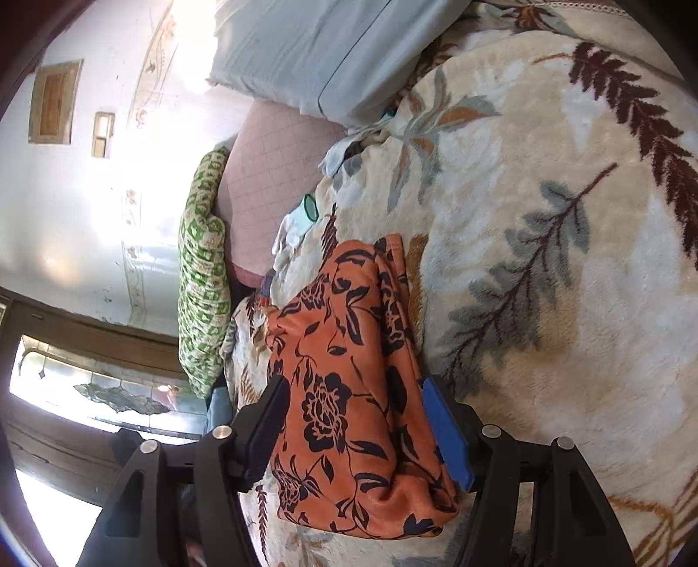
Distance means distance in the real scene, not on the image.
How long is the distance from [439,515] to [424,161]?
0.908ft

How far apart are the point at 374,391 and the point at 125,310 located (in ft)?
5.353

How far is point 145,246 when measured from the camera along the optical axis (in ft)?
2.766

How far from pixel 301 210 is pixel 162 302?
1.153m

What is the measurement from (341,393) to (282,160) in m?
0.423

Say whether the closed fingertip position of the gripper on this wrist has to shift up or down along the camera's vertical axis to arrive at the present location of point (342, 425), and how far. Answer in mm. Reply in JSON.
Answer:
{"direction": "down", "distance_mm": 47}

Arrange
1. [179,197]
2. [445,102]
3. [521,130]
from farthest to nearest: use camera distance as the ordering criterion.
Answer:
[179,197] → [445,102] → [521,130]

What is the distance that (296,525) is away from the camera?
0.285 meters

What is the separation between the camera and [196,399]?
1.191 meters

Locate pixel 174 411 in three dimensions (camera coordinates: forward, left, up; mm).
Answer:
(1076, 927, -542)

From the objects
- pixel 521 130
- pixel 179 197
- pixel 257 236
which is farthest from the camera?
pixel 179 197

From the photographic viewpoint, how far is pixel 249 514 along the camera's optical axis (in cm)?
44.7

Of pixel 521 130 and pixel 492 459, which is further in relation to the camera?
pixel 521 130

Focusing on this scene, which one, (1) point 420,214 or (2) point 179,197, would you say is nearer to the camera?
(1) point 420,214

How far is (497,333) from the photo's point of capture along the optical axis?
0.476ft

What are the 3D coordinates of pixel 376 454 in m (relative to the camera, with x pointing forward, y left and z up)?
(0.146, -0.013, -0.090)

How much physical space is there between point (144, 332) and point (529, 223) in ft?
5.399

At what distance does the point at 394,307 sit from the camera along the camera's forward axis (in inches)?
7.85

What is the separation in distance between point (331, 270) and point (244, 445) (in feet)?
0.593

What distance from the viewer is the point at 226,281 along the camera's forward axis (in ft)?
2.047

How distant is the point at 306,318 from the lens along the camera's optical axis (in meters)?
0.265

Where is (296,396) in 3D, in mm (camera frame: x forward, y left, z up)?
(241, 55, -85)

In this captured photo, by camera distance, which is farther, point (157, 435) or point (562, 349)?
point (157, 435)

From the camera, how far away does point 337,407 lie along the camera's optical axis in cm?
17.9

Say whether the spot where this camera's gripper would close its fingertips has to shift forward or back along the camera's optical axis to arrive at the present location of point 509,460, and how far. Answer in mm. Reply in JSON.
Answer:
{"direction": "back", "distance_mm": 71}

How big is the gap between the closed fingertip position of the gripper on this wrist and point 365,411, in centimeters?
4.5

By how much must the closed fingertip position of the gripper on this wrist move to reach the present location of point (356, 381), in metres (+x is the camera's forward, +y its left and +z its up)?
(0.043, 0.000, -0.013)
